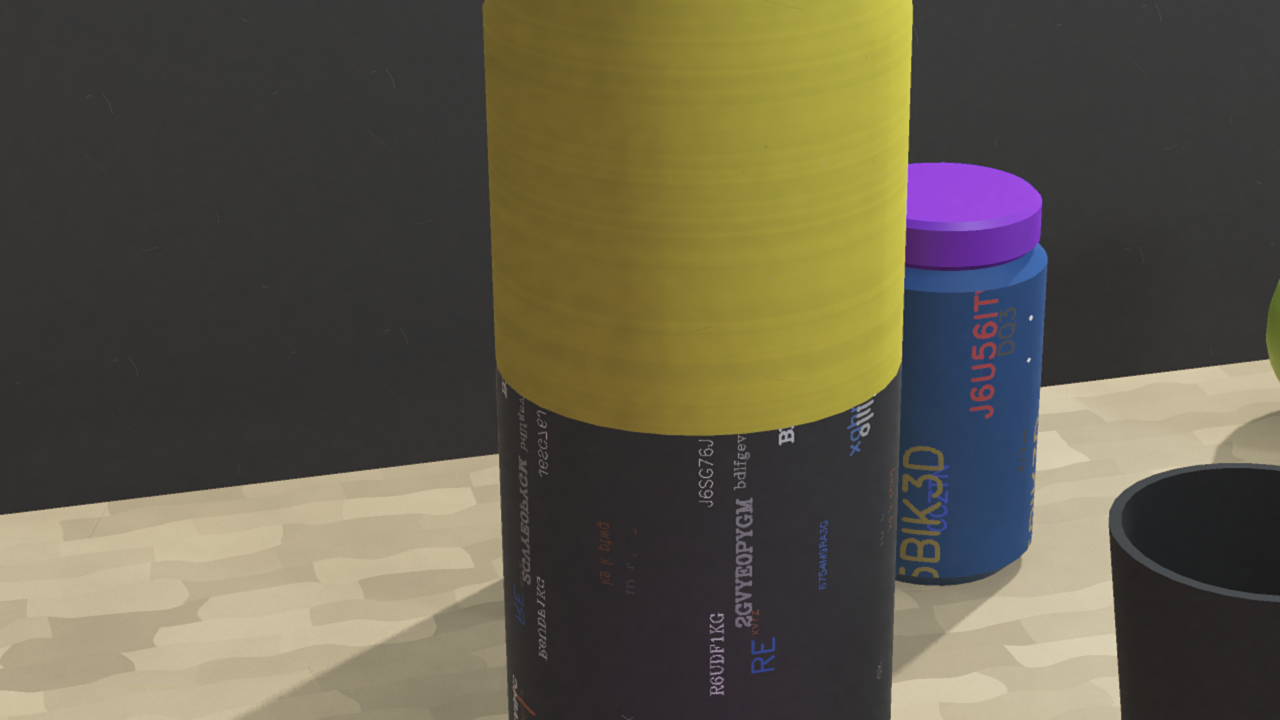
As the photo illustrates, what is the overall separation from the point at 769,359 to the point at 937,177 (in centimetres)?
27.3

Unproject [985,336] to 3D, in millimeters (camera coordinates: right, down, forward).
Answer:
(101, -7, 733)

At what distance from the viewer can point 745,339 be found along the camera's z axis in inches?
19.56

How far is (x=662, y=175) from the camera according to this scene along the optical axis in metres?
0.483

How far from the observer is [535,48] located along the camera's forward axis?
1.598 feet

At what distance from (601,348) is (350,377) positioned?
1.526 ft

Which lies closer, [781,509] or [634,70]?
[634,70]

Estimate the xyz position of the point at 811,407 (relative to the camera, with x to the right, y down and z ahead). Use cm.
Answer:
(3.5, 1.0, 50.8)

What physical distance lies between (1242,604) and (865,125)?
156 millimetres

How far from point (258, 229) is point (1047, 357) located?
0.330 m

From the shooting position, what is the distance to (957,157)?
3.239 ft

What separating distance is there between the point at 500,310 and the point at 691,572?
6.8cm

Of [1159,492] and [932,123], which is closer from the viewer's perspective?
[1159,492]

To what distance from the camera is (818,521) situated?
0.520 m

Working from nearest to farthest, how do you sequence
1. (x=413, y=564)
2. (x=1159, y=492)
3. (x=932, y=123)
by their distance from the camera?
1. (x=1159, y=492)
2. (x=413, y=564)
3. (x=932, y=123)

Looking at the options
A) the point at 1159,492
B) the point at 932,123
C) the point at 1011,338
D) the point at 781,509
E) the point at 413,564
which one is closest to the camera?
the point at 781,509

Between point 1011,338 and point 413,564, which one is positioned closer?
point 1011,338

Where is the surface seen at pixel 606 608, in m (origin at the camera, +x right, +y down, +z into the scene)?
(-0.007, 0.052, 0.525)

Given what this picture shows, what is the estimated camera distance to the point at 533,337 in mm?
514

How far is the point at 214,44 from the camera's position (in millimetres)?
893

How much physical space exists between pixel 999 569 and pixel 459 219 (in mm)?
274

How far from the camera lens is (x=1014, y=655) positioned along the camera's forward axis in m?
0.731

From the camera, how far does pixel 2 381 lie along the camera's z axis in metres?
0.920
